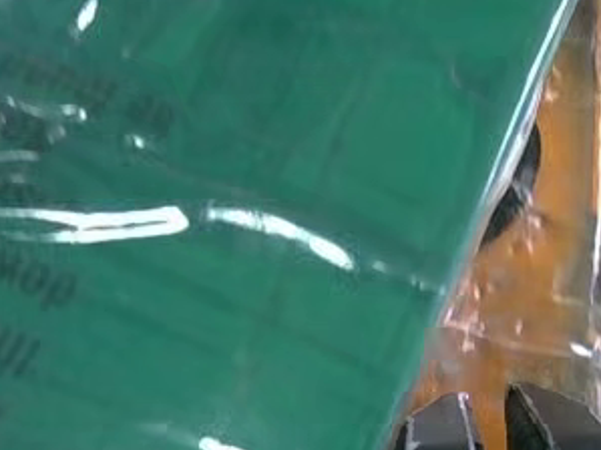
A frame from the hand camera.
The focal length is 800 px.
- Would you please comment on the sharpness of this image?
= Rather soft and blurry.
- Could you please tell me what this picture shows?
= It shows a close-up of a green item with dark printed lettering under shiny clear plastic, beside an orange item that also looks plastic-wrapped, with dark gripper tips at the bottom edge.
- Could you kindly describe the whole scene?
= A green surface under glossy clear plastic fills most of the view, with bright reflections across it and faint dark lettering on the left. Along the right side is an orange surface with a dark patch, also behind shiny plastic. Two dark gripper tips are visible at the bottom right.
- How long would a straight line from the point at 555,276 to point 579,418 be in cm?
= 2.9
